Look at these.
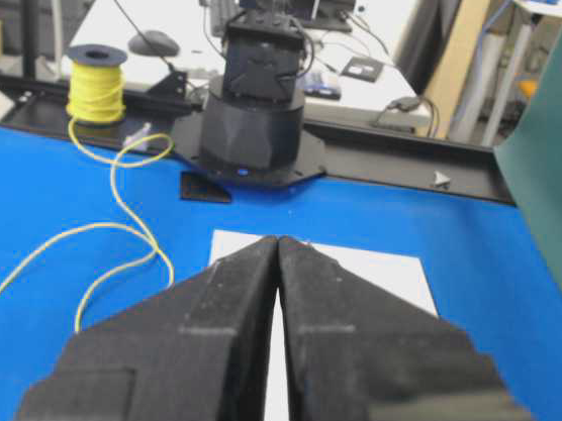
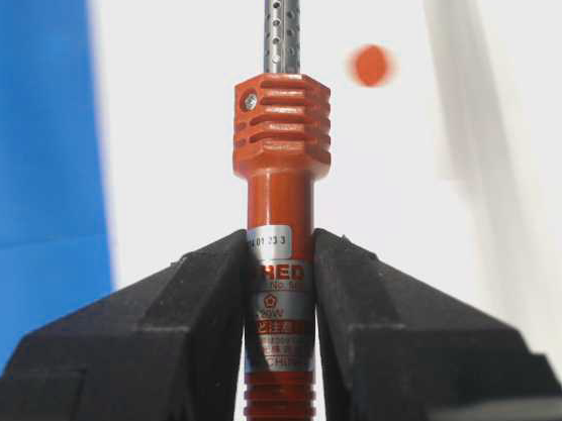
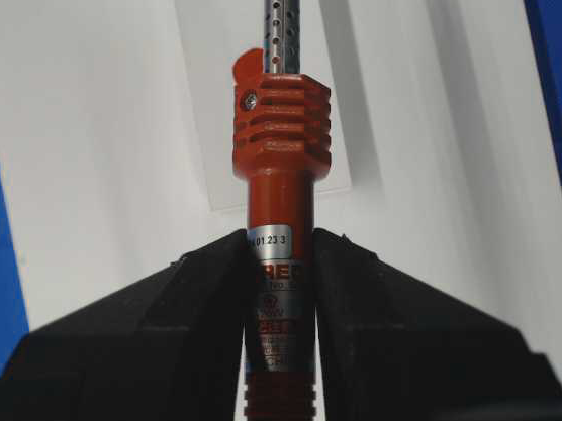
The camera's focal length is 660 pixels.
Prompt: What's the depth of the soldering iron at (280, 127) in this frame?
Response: 15.1 cm

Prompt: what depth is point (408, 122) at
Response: 26.0 cm

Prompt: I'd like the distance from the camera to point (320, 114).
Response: 15.6 cm

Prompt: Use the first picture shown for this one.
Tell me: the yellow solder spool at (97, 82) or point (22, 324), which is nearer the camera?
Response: Point (22, 324)

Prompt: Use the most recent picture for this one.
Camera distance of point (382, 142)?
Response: 26.0 cm

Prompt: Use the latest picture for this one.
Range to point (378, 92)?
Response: 26.2 cm

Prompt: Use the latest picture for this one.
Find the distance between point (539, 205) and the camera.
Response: 25.5 cm

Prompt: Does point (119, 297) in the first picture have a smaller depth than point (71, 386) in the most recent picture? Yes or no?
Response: No

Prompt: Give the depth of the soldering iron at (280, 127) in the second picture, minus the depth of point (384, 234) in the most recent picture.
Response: -10.7 cm

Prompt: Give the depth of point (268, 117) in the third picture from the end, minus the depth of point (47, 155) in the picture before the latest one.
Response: 40.6 cm

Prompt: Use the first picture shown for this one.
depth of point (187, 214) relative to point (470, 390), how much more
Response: 62.3 cm

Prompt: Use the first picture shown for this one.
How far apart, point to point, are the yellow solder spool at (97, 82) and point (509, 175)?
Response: 50.6 cm

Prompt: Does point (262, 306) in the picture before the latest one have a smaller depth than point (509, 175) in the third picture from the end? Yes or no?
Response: Yes

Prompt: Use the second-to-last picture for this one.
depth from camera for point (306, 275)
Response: 14.9 cm

